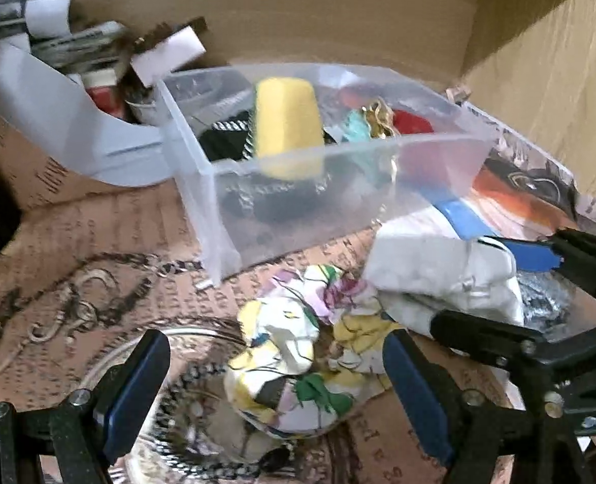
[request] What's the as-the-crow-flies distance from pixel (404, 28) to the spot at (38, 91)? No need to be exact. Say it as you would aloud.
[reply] Forty-six centimetres
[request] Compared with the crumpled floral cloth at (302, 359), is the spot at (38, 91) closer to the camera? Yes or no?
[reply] No
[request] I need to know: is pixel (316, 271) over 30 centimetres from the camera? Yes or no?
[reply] No
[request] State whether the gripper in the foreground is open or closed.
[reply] It is open.
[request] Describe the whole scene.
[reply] A robot gripper reaches over a surface covered in brown paper printed with text. A floral scrunchie-like item lies between its fingers, with a clear plastic bin of small colourful items behind it. Chain-like jewellery lies to the left, and a bundled whitish item and other clutter are to the right.
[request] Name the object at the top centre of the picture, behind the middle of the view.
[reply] A translucent plastic box.
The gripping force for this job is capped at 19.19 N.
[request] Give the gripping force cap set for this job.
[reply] 19.19 N
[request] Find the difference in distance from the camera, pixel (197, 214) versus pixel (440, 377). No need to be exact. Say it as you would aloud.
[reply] Eight centimetres
